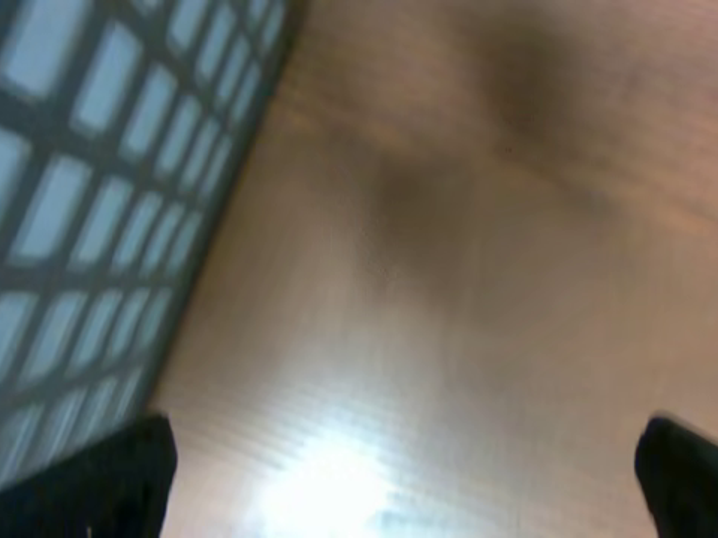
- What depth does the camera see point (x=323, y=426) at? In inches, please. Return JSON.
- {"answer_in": 10.3}
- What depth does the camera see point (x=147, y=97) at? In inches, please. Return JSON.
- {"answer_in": 6.0}
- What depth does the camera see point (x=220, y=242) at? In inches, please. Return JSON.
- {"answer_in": 10.8}
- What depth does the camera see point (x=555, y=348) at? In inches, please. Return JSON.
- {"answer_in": 9.9}
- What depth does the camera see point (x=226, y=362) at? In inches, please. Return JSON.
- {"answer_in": 10.6}
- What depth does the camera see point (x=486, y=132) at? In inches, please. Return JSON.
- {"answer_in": 10.4}
